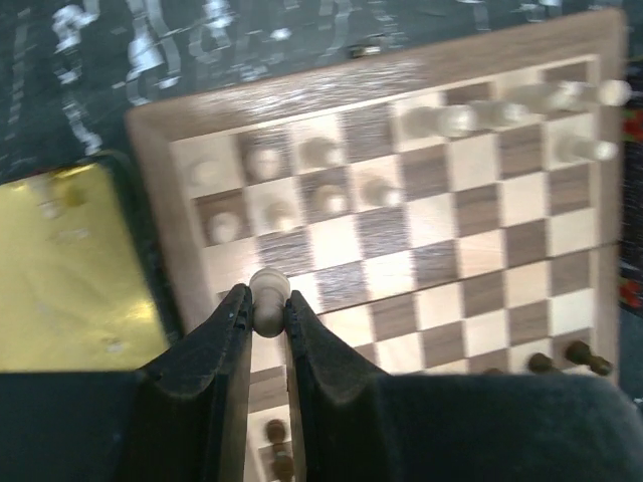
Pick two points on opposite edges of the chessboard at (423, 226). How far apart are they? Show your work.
Actual size ≈ 28.8 cm
Edge pixels: (170, 278), (620, 186)
Size in the image = √((620 - 170)² + (278 - 186)²) = 459 px
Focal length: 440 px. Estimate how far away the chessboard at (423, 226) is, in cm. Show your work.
Distance = focal length · actual size / size in the image = 440 · 28.8 / 459 = 27.6 cm
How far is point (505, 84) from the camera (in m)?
0.250
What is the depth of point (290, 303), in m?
0.123
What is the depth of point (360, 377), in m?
0.074
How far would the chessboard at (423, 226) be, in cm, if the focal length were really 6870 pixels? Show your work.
Distance = focal length · actual size / size in the image = 6870 · 28.8 / 459 = 431.1 cm
